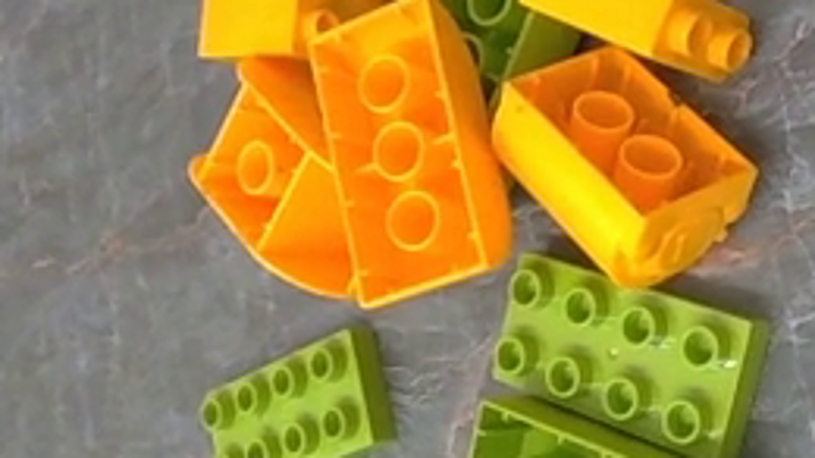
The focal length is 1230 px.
From the orange lego at (634, 174), is the green brick at (308, 409) down or up in the frame?
Answer:
down
To put the orange lego at (634, 174) where the green brick at (308, 409) is, should it go right or left in the photo?
Answer:
left
